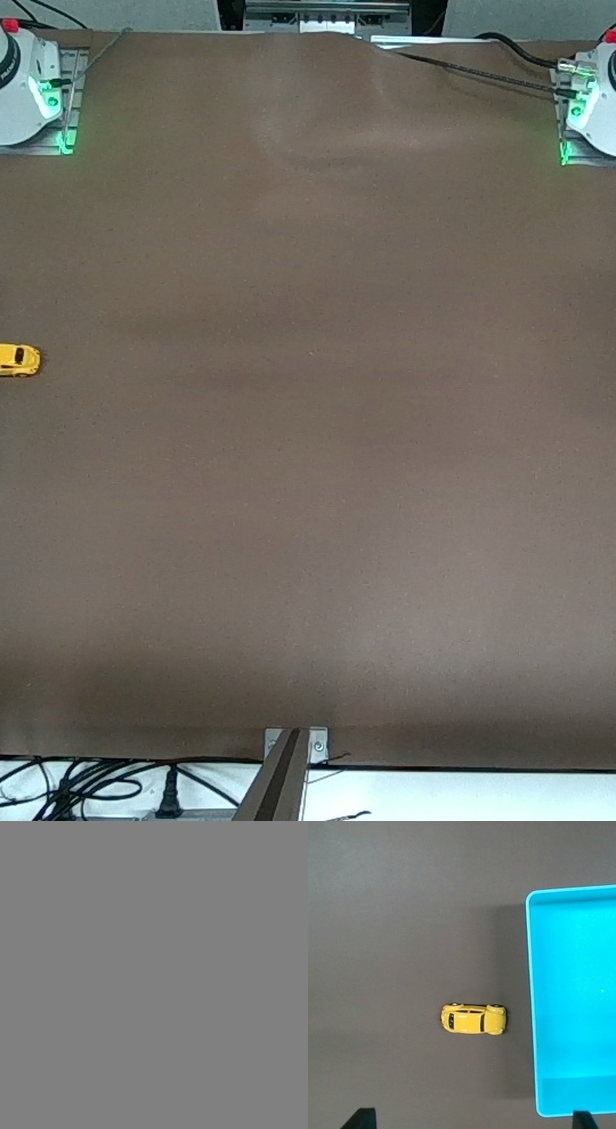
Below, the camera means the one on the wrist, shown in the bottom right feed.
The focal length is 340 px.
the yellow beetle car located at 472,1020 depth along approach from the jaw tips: 36.9cm
